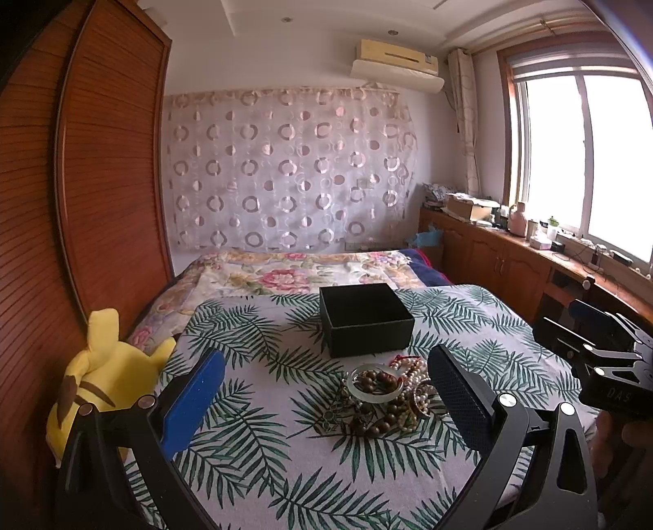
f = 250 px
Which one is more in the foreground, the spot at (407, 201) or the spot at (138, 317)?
spot at (138, 317)

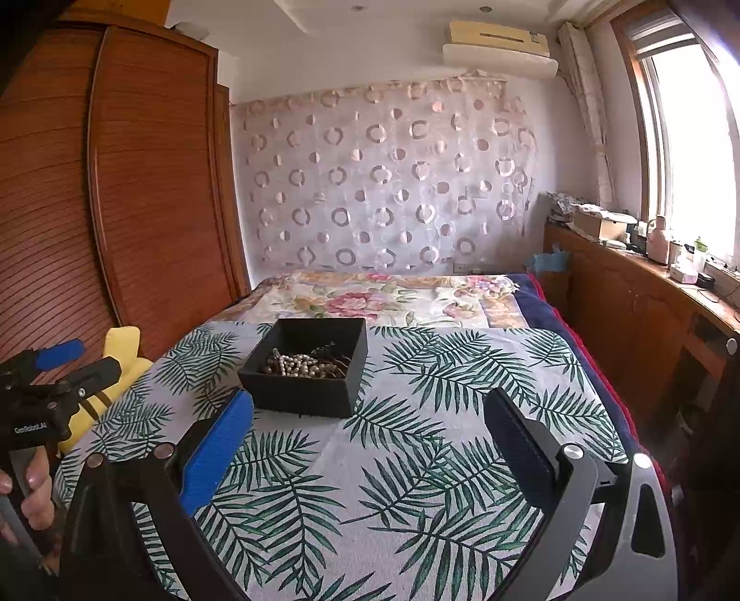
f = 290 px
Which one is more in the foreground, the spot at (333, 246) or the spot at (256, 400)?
spot at (256, 400)

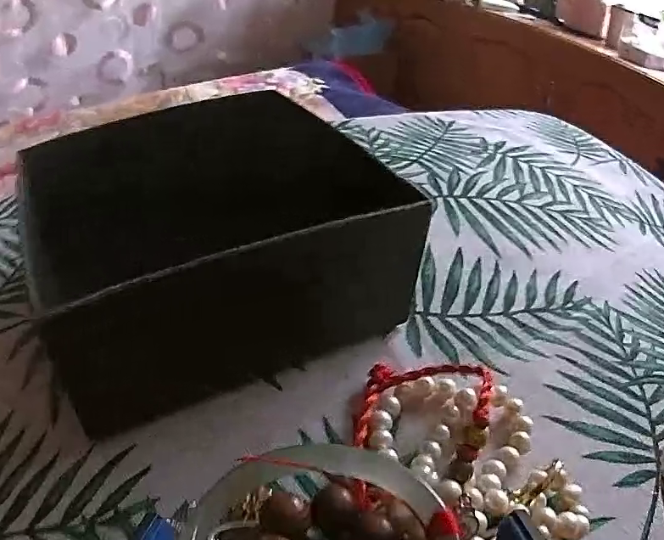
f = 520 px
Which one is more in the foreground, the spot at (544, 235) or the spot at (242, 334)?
spot at (242, 334)

